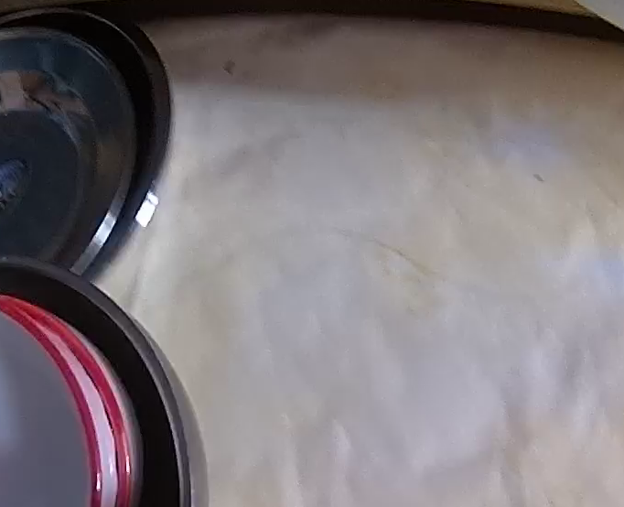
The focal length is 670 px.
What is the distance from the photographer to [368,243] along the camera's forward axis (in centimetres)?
23.9

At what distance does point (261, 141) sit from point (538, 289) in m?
0.117

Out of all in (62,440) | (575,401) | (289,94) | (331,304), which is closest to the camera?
(62,440)

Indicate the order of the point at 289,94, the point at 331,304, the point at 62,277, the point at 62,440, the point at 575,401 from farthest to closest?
1. the point at 289,94
2. the point at 331,304
3. the point at 575,401
4. the point at 62,277
5. the point at 62,440

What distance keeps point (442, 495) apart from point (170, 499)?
0.112 m

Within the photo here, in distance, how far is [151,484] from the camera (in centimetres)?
12.4

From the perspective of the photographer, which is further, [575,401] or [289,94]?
[289,94]

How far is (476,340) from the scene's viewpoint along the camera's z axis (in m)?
0.221

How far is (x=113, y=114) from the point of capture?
25.5 cm

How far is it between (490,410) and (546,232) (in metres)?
0.065

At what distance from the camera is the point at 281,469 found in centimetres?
21.6

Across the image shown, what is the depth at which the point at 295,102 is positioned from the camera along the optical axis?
26.3 cm

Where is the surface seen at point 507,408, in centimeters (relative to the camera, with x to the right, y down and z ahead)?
(6.5, 4.8, 21.1)

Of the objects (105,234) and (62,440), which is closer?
(62,440)

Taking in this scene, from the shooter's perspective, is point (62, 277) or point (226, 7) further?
point (226, 7)

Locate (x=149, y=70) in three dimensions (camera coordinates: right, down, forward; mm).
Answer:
(-60, -72, 249)

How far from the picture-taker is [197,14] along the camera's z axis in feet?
0.905

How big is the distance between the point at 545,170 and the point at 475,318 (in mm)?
61

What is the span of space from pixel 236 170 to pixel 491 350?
0.380 feet

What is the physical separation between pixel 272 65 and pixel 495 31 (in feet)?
0.295

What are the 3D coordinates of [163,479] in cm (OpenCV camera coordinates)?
(-2.9, 4.4, 12.4)

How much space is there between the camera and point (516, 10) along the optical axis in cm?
23.0

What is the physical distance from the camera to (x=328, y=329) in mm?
231
